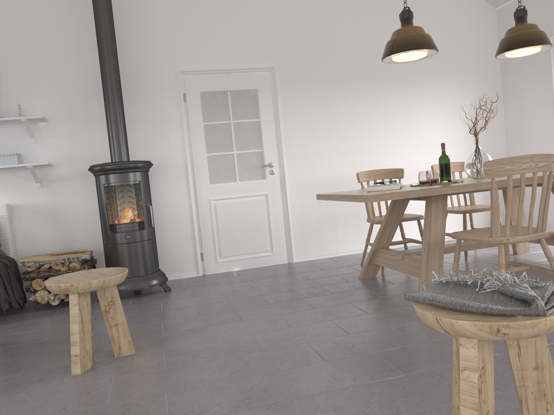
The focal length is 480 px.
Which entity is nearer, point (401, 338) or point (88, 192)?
point (401, 338)

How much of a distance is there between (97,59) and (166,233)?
1.80m

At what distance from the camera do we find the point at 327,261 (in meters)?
5.00

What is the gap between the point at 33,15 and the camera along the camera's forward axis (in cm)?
443

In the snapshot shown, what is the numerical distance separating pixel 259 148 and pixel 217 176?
0.53 m

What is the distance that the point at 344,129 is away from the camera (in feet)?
17.1

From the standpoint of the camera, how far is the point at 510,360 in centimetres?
141

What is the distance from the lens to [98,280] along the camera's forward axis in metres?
2.46

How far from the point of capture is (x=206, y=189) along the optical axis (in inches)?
192

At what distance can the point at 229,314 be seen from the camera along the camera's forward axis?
3335mm

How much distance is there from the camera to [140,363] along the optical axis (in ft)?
8.33

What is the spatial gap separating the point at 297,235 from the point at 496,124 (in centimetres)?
276

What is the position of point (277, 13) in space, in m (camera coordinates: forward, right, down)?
(4.99, 0.00, -2.02)

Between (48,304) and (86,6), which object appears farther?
(86,6)

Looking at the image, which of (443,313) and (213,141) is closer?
(443,313)

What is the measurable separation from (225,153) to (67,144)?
1499 millimetres

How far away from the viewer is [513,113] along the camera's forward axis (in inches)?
218

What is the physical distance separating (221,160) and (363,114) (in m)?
1.65

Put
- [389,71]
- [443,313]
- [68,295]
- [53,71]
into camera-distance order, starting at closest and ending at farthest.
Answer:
[443,313], [68,295], [53,71], [389,71]

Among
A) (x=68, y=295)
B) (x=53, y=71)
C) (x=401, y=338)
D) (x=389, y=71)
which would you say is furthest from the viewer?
(x=389, y=71)

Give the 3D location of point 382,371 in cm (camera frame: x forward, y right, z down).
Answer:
(215, 47, 73)

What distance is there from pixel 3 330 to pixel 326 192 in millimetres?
3224

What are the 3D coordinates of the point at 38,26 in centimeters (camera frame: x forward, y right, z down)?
(444, -221, -168)
